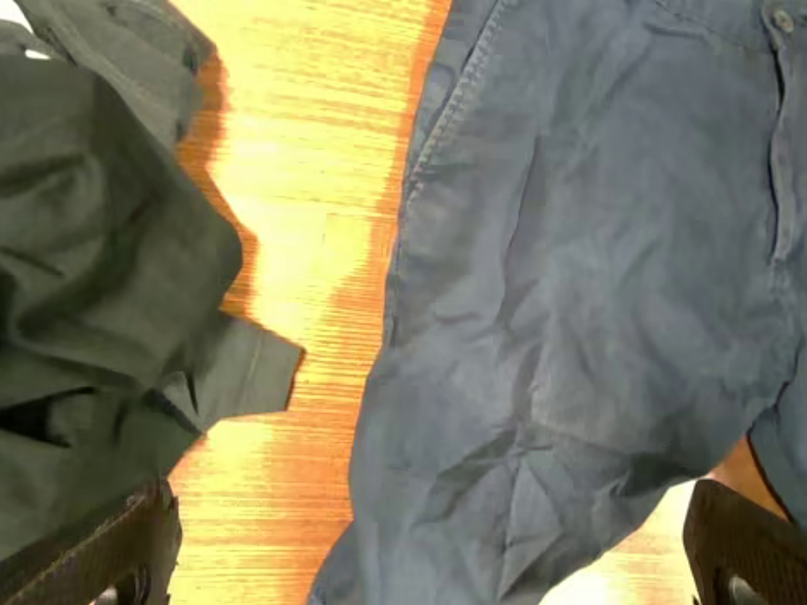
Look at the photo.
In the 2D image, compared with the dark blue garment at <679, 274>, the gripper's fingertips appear lower.
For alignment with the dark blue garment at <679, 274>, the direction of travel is right.
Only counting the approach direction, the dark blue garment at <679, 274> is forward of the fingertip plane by 9.8 inches.
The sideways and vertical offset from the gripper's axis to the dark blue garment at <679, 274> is 5.9 inches right and 2.3 inches down.
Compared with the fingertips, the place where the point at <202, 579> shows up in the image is lower.
